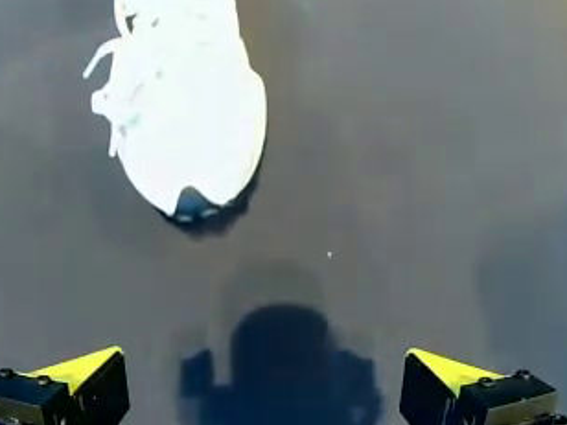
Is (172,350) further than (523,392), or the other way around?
(172,350)

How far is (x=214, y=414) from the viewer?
0.764 feet

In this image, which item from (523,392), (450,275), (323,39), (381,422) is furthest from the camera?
(323,39)

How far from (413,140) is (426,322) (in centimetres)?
13.3

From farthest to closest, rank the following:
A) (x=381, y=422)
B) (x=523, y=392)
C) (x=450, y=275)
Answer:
1. (x=450, y=275)
2. (x=381, y=422)
3. (x=523, y=392)

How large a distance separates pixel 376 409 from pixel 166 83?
25.1 centimetres

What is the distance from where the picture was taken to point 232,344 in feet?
0.80

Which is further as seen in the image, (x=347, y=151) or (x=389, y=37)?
(x=389, y=37)

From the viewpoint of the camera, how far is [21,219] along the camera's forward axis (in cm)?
25.8

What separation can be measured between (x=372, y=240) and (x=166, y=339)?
0.511ft

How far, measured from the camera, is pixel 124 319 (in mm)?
245

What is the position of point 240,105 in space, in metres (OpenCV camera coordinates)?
(-0.025, -0.062, 0.219)

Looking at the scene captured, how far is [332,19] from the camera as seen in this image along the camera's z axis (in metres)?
0.30

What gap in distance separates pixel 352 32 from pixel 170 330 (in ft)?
0.90

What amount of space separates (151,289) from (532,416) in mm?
235

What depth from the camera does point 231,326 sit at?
247 millimetres

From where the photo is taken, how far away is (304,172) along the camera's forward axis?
27.1 cm

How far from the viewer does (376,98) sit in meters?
0.28

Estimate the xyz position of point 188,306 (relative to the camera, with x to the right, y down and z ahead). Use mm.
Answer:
(-63, 63, 249)

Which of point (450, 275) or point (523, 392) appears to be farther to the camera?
point (450, 275)

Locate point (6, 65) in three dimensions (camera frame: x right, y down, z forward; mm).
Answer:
(-272, -147, 291)

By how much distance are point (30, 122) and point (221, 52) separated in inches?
7.49

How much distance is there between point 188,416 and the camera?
232mm
